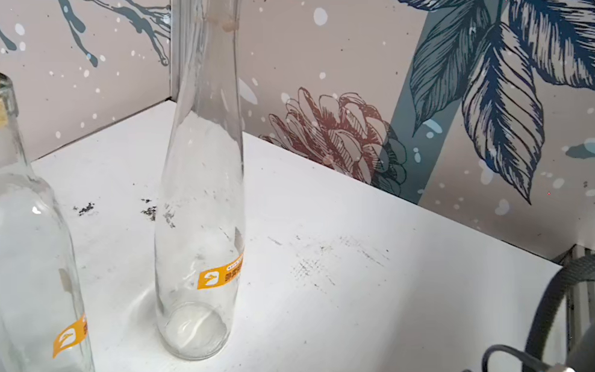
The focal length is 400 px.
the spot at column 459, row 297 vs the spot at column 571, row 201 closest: the spot at column 459, row 297
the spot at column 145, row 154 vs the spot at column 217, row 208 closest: the spot at column 217, row 208
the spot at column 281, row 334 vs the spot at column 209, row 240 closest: the spot at column 209, row 240
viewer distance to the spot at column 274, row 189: 0.63 meters
